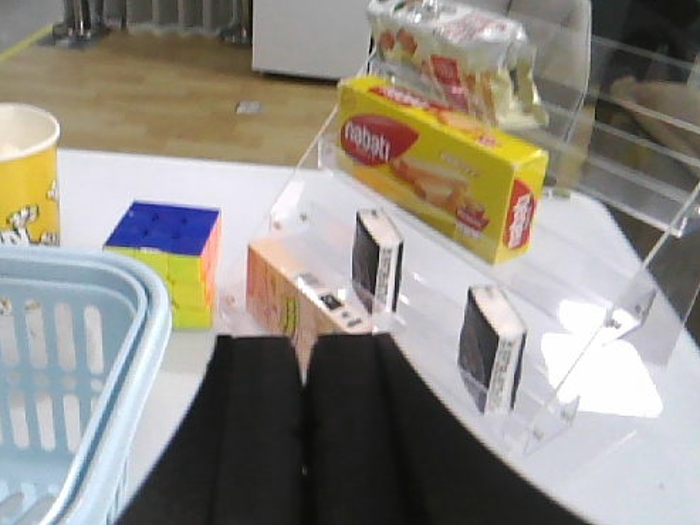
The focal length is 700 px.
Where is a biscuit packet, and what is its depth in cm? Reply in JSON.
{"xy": [467, 57], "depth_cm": 52.2}
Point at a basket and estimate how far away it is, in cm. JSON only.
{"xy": [0, 366], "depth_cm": 46.7}
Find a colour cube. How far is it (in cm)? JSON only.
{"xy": [173, 239], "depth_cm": 63.3}
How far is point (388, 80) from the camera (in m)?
0.614
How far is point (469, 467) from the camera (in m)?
0.080
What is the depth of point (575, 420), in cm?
59.5
